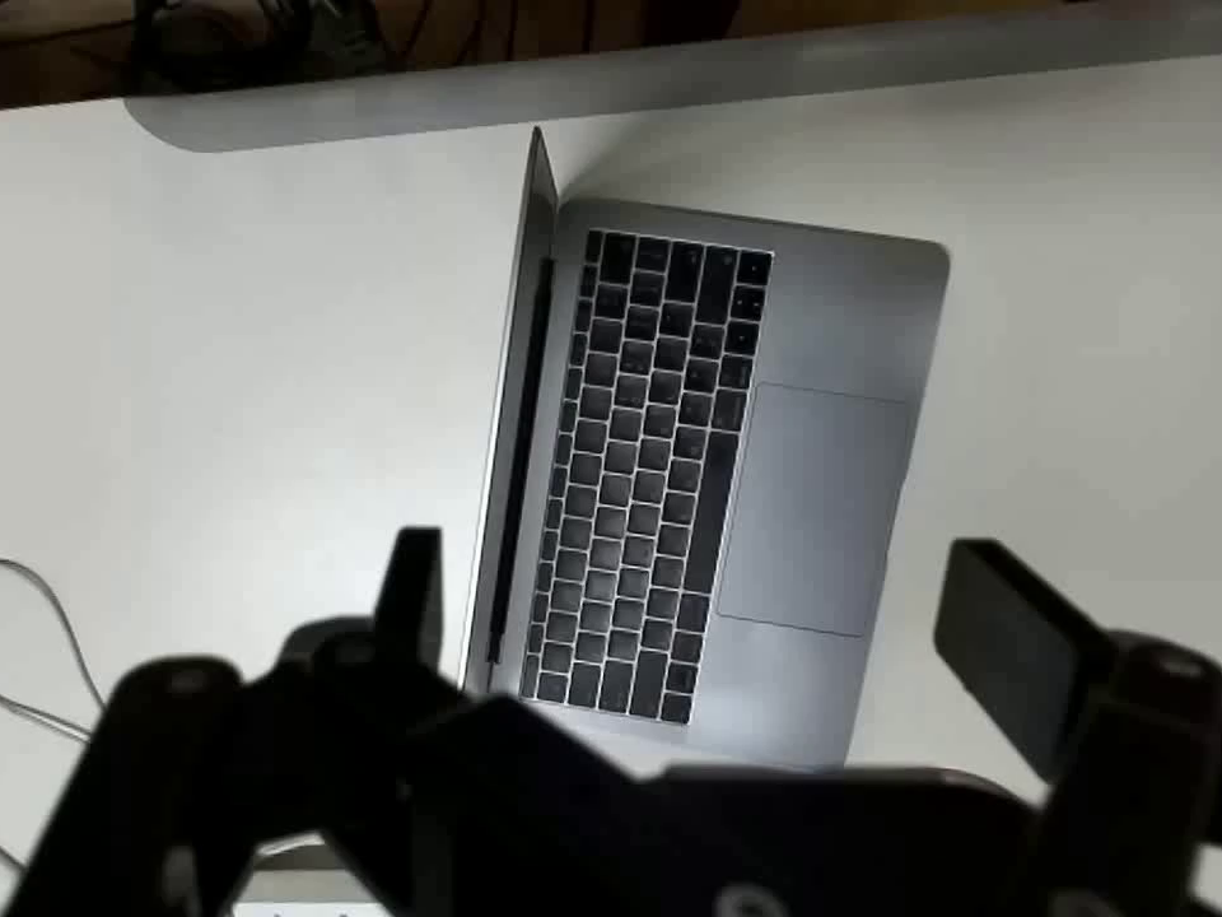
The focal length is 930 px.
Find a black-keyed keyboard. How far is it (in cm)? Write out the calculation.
Pixel: (674, 294)
Opposite edges: (607, 711), (680, 241)
Size in the image = sqrt((680 - 607)^2 + (711 - 241)^2) = 476 px
Physical size: about 27.7 cm
Distance from the camera = focal length * physical size / size in the image = 930 * 27.7 / 476 = 54.1 cm
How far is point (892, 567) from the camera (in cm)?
53.9
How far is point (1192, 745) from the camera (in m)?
0.093
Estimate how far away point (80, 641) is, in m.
0.583
